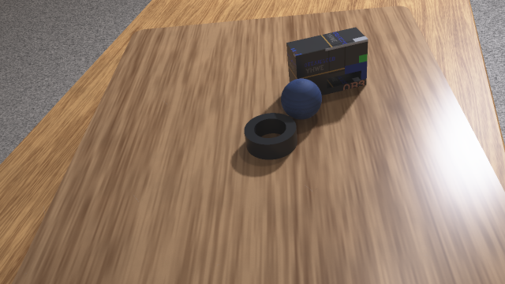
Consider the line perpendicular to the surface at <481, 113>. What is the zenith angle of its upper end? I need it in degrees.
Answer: 0
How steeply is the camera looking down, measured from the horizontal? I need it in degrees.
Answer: 38
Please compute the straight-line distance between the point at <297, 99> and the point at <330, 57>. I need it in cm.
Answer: 6.9
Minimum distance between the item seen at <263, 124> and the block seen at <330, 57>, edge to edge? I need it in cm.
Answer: 5.2
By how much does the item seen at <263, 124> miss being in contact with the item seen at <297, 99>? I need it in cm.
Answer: 0.7
